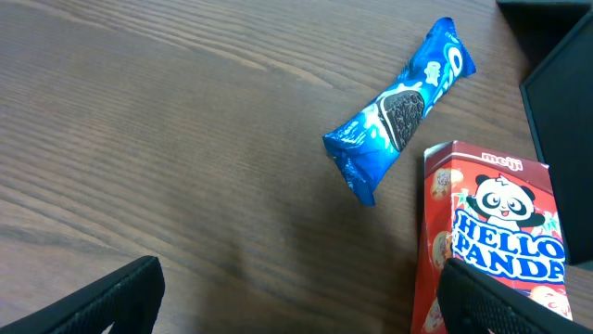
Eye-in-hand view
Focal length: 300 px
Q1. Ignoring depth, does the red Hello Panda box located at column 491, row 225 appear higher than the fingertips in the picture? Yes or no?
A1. yes

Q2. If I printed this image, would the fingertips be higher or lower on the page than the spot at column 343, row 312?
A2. higher

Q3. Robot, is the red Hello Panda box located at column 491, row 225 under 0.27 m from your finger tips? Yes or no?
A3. yes

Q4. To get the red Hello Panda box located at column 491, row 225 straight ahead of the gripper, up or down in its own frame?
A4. down

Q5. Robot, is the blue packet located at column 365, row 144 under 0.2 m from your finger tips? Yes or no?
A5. yes

